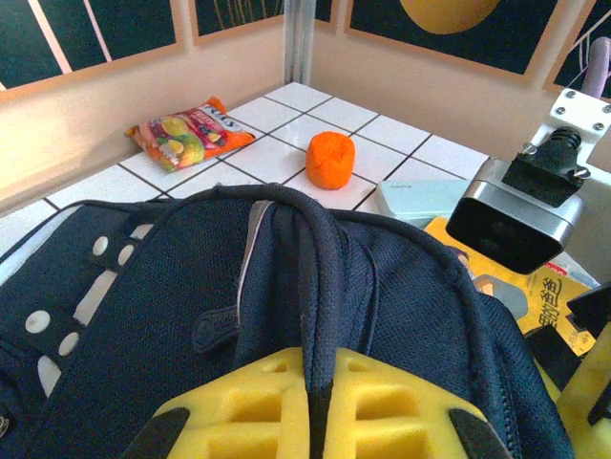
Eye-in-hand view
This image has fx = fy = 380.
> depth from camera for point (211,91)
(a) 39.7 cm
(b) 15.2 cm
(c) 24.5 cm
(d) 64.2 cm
(d)
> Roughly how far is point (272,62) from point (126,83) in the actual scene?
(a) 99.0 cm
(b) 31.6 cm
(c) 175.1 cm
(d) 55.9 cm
(b)
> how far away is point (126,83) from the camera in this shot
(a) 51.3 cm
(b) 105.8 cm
(a)
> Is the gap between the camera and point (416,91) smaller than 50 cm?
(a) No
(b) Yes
(a)
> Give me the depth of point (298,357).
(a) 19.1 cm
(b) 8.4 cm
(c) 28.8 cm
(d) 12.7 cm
(b)
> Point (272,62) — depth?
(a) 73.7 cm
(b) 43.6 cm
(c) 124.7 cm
(a)
